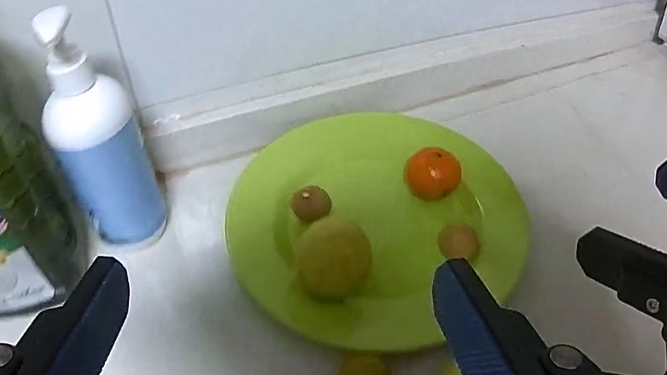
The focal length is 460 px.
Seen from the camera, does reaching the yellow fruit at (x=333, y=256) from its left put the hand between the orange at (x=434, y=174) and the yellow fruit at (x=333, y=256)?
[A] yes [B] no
[B]
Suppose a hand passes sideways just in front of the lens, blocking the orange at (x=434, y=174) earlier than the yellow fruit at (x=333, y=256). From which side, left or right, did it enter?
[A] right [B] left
[A]
